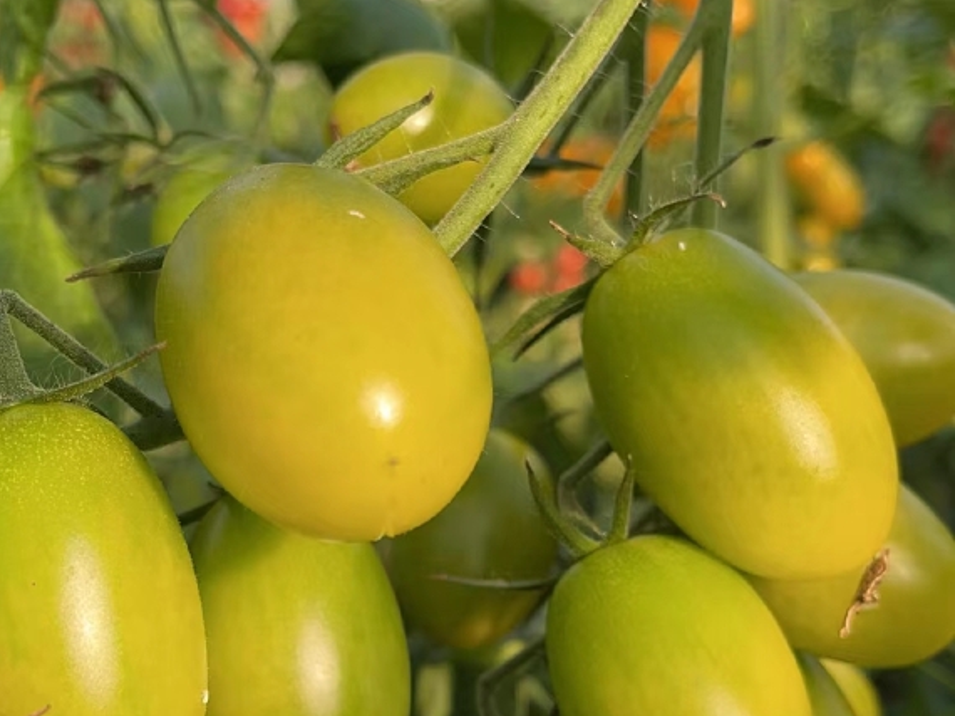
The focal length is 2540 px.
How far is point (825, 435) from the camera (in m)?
0.26
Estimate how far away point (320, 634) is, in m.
0.26
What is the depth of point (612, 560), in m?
0.27
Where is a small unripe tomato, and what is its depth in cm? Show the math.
Position in the image: (324, 354)
Edge pixels: (232, 183), (418, 525)
Apparent size = sqrt((418 - 232)^2 + (525 - 183)^2) = 389 px
Actual size ≈ 3.5 cm
Distance from the camera = focal length * actual size / apparent size = 2540 * 3.5 / 389 = 22.9 cm
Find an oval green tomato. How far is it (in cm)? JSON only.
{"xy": [64, 624], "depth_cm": 22.5}
